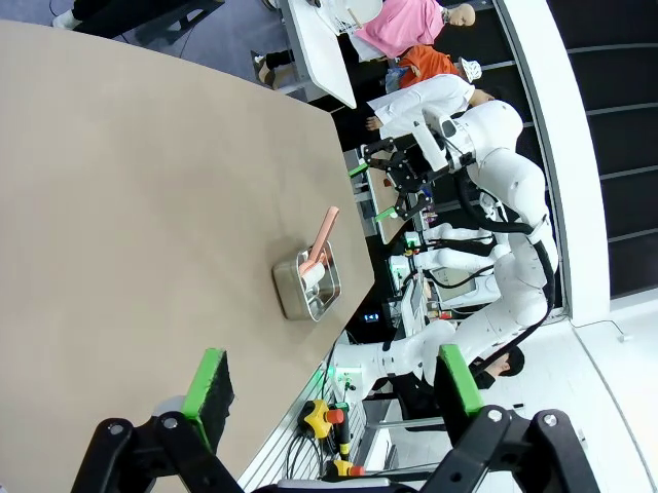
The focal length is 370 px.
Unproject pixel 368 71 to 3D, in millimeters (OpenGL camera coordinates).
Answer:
(366, 1620, -3068)

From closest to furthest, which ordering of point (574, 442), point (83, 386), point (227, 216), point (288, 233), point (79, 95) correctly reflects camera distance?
point (574, 442), point (83, 386), point (79, 95), point (227, 216), point (288, 233)

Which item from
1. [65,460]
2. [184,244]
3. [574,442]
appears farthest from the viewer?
[184,244]

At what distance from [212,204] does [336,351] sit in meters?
0.79

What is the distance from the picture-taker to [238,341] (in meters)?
0.51

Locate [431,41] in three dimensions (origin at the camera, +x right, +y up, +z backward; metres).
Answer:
(0.737, 1.500, -2.300)

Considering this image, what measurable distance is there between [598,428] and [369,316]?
221.0 centimetres

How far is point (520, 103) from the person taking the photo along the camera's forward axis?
12.751ft

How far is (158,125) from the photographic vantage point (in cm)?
43.5

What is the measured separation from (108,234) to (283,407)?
39.2 centimetres

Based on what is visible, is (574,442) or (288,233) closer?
(574,442)

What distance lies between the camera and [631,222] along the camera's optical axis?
3561 millimetres

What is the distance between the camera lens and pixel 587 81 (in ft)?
11.00

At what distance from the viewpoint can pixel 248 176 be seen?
627mm

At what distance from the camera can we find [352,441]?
3.821ft

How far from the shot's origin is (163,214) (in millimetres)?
423

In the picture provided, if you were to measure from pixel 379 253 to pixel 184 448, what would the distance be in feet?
6.91

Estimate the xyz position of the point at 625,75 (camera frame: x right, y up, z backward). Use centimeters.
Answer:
(364.1, 216.4, -313.3)

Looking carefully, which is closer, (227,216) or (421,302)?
(227,216)

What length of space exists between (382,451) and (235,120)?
1275 mm

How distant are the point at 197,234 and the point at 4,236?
0.885 feet

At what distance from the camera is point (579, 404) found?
2616 mm

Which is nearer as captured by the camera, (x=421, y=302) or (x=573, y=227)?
(x=421, y=302)
